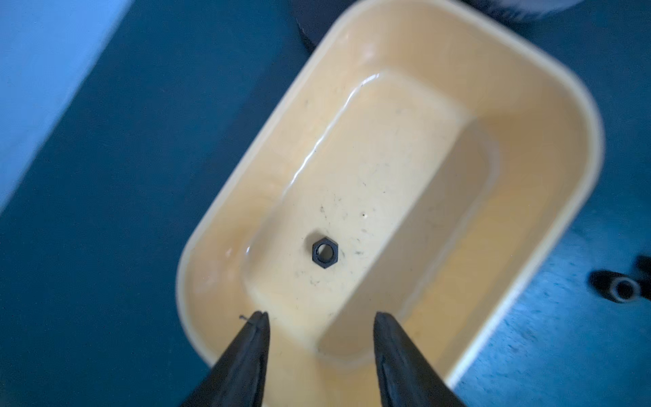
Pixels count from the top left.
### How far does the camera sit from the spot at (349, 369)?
About 17.9cm.

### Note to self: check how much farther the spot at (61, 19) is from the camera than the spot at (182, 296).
About 6.0cm.

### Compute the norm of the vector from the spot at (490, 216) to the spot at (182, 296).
About 21.5cm.

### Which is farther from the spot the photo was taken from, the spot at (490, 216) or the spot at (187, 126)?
The spot at (187, 126).

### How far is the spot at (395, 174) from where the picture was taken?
About 18.8cm.

